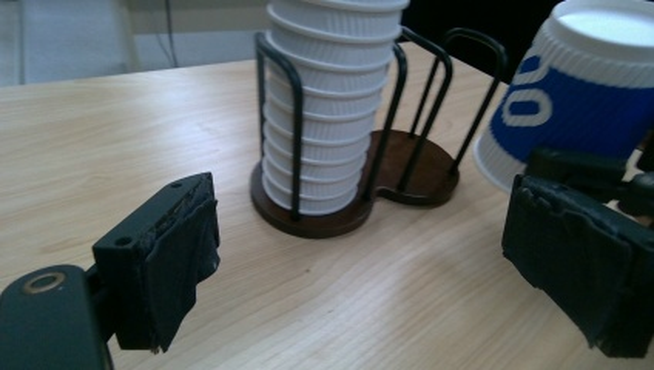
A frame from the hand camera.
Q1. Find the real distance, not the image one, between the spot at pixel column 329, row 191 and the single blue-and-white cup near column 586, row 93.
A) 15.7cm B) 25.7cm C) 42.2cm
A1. A

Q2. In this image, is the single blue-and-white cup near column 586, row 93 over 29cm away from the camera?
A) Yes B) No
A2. B

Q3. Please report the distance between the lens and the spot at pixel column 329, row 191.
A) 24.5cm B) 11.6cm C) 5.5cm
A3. A

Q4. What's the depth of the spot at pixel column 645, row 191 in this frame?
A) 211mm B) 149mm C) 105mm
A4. B

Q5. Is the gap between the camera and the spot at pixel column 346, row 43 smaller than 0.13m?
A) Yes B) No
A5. B

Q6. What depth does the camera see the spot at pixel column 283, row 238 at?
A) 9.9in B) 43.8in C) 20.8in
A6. A

